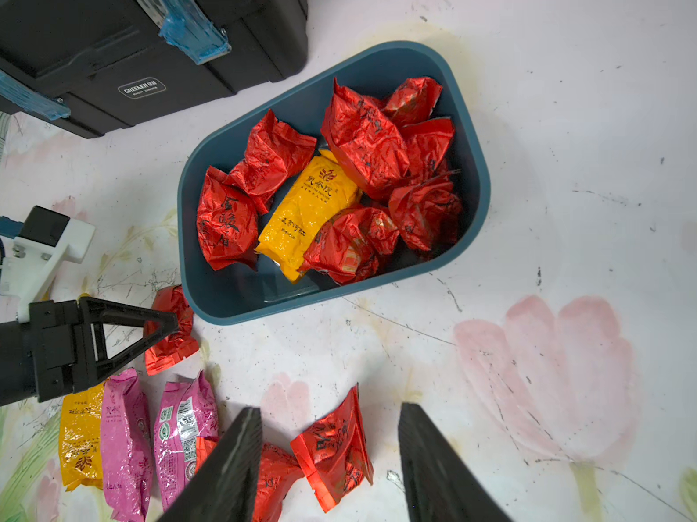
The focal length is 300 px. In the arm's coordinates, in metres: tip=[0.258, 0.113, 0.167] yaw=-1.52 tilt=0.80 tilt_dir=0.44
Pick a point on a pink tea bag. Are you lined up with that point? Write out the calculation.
Pink tea bag: pixel (186, 420)
Spot straight below the gripper: (400, 372)
Offset right in the image ≈ -0.194 m
Offset up in the image ≈ -0.046 m
Image right, in the arm's axes = (cos(yaw), sin(yaw)) = (cos(-1.52), sin(-1.52)) = (0.051, -0.999)
Image up, in the arm's axes = (-sin(yaw), cos(yaw)) = (0.999, 0.051)
Move = offset right × image right + offset up × image up = -0.194 × (0.051, -0.999) + (-0.046) × (0.999, 0.051) = (-0.056, 0.191) m
Target = tip + move = (0.258, 0.113) + (-0.056, 0.191) = (0.202, 0.304) m
Length of the move = √((-0.056)² + 0.191²) = 0.199 m
Lined up (within 0.02 m)? 0.199 ≥ 0.02, so no
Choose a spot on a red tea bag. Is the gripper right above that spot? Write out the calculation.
Red tea bag: pixel (227, 214)
Spot straight below the gripper: (400, 372)
Offset right in the image ≈ -0.148 m
Offset up in the image ≈ 0.130 m
Image right, in the arm's axes = (cos(yaw), sin(yaw)) = (cos(-1.52), sin(-1.52)) = (0.051, -0.999)
Image up, in the arm's axes = (-sin(yaw), cos(yaw)) = (0.999, 0.051)
Move = offset right × image right + offset up × image up = -0.148 × (0.051, -0.999) + 0.130 × (0.999, 0.051) = (0.122, 0.154) m
Target = tip + move = (0.258, 0.113) + (0.122, 0.154) = (0.380, 0.267) m
Length of the move = √(0.122² + 0.154²) = 0.196 m
Lined up (within 0.02 m)? 0.196 ≥ 0.02, so no
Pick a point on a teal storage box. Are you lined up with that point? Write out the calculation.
Teal storage box: pixel (235, 294)
Spot straight below the gripper: (400, 372)
Offset right in the image ≈ -0.149 m
Offset up in the image ≈ 0.061 m
Image right, in the arm's axes = (cos(yaw), sin(yaw)) = (cos(-1.52), sin(-1.52)) = (0.051, -0.999)
Image up, in the arm's axes = (-sin(yaw), cos(yaw)) = (0.999, 0.051)
Move = offset right × image right + offset up × image up = -0.149 × (0.051, -0.999) + 0.061 × (0.999, 0.051) = (0.053, 0.152) m
Target = tip + move = (0.258, 0.113) + (0.053, 0.152) = (0.311, 0.265) m
Length of the move = √(0.053² + 0.152²) = 0.161 m
Lined up (within 0.02 m)? 0.161 ≥ 0.02, so no
